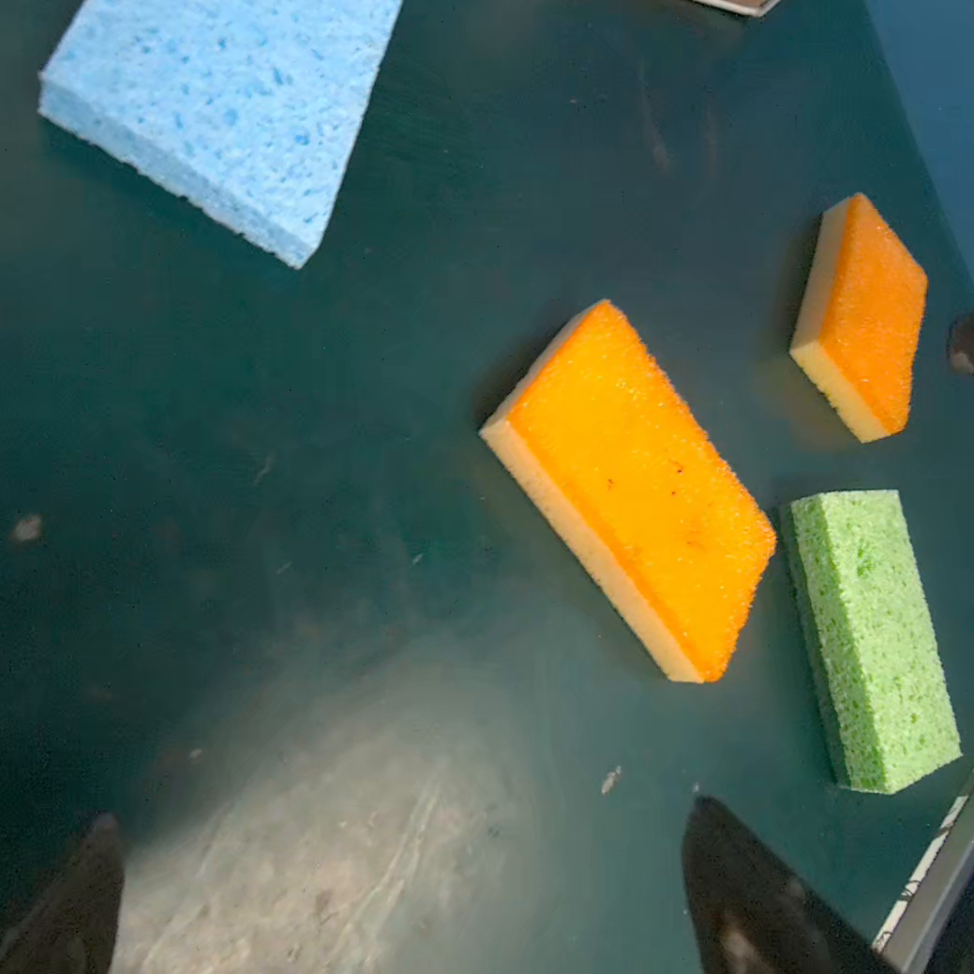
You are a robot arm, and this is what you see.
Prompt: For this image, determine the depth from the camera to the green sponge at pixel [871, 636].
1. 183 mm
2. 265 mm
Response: 2

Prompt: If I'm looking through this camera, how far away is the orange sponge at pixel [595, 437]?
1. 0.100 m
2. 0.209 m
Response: 2

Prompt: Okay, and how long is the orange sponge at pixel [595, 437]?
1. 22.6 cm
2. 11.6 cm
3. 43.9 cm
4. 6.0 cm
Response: 2

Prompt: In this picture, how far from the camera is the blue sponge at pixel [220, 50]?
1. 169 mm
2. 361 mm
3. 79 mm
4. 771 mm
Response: 1

